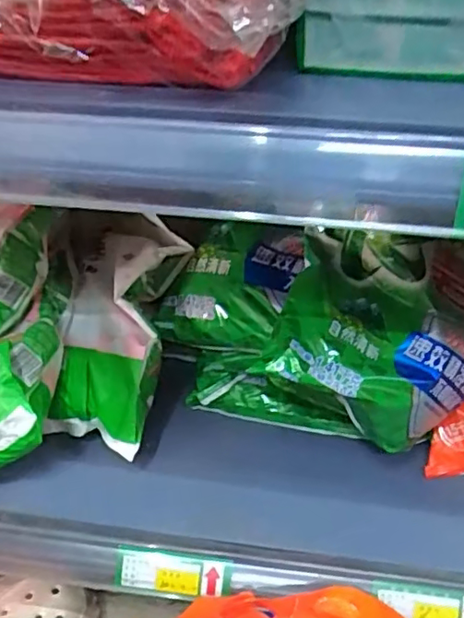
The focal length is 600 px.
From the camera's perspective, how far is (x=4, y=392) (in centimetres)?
49.1

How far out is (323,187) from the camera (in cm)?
29.5

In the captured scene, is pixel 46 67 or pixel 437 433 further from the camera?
pixel 437 433

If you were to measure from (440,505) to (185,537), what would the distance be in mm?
229

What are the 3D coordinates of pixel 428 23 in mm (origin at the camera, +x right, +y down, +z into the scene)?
(94, -135, 300)

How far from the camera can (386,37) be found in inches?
12.18

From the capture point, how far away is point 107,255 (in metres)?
0.60

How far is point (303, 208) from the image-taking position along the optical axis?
0.984 ft

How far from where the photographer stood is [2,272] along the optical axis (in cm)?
52.2

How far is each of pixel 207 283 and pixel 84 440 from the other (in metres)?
0.20

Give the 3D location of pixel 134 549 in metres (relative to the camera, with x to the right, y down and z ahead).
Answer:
(-0.084, 0.206, 0.496)

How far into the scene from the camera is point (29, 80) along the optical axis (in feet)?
1.02

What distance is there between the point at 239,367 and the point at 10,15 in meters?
0.36

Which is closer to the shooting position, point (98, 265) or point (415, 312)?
point (415, 312)

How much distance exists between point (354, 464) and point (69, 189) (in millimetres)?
370

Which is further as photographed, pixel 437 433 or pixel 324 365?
pixel 437 433

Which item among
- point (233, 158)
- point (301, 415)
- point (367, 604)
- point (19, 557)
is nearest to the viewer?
point (233, 158)

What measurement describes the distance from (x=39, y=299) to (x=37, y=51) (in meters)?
0.29

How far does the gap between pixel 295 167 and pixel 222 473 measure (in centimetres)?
34.7

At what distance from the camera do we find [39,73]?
311 mm

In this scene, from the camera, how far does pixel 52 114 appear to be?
0.31m

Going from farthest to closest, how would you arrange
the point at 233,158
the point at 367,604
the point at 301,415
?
1. the point at 301,415
2. the point at 367,604
3. the point at 233,158

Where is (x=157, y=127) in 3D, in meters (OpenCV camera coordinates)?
(-0.036, -0.087, 0.304)
